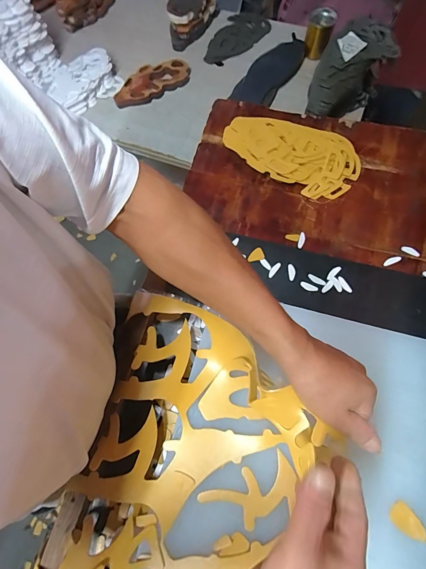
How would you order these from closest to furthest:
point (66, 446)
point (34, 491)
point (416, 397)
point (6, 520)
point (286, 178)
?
point (6, 520), point (34, 491), point (66, 446), point (416, 397), point (286, 178)

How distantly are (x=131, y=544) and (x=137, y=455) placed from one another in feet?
0.34

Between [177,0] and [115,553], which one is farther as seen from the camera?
[177,0]

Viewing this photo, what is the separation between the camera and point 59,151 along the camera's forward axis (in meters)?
0.24

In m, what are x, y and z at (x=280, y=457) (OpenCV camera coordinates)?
(0.094, 0.240, 0.438)

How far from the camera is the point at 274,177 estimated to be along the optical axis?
1.999ft

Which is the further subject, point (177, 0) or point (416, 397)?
point (177, 0)

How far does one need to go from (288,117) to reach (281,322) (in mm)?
531

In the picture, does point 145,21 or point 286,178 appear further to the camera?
point 145,21

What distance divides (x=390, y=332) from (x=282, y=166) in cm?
34.9

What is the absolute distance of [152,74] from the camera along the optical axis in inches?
35.22

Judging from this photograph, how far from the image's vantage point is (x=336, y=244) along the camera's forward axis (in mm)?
571

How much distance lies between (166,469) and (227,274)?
30.7 centimetres

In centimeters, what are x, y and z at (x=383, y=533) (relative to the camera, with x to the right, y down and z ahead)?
(22.2, 32.3, 40.9)

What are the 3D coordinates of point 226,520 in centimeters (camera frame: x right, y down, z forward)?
(1.9, 31.5, 42.2)

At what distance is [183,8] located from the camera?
94.1 centimetres

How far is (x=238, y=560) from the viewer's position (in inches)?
15.79

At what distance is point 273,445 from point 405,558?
0.20 meters

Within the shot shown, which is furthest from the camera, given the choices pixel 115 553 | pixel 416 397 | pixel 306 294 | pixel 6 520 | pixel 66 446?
pixel 306 294

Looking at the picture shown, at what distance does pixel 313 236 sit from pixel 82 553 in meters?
0.58

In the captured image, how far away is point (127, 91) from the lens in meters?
0.88

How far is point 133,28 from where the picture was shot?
0.99m

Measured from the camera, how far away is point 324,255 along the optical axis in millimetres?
563
